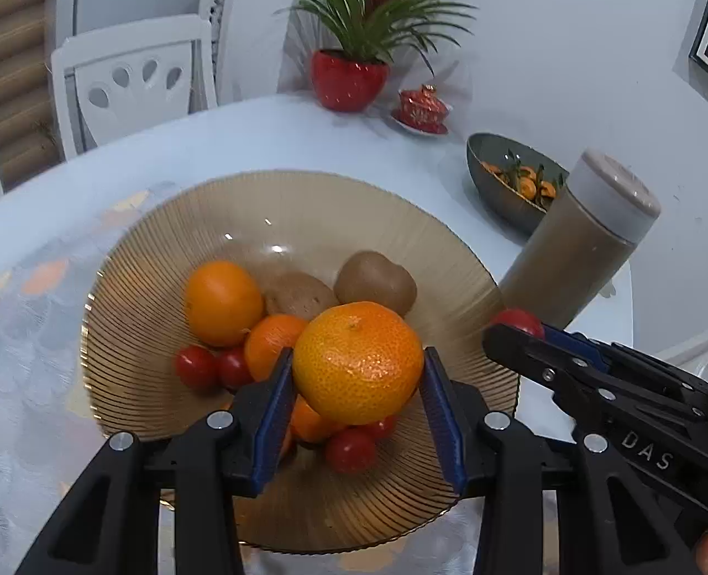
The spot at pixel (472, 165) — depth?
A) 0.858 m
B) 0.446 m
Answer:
B)
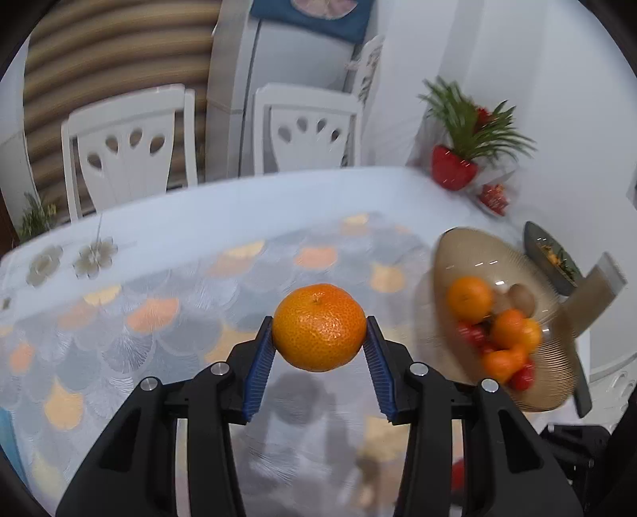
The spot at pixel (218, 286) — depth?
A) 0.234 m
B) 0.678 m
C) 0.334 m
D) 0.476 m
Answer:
A)
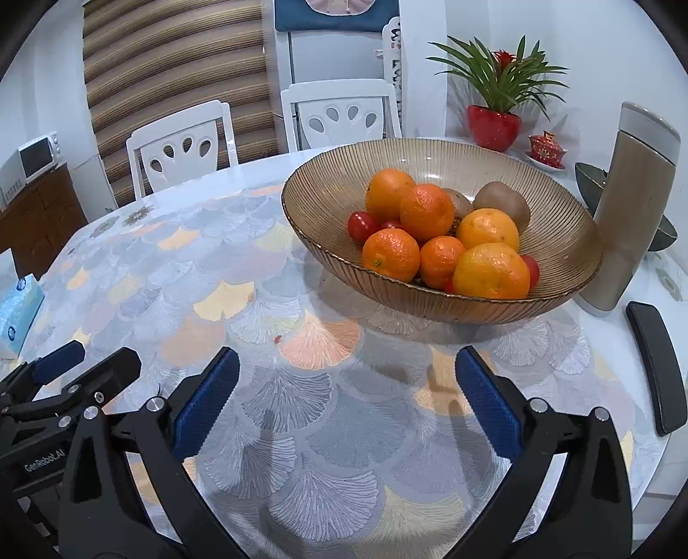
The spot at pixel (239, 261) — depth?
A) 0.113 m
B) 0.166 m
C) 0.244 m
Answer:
C)
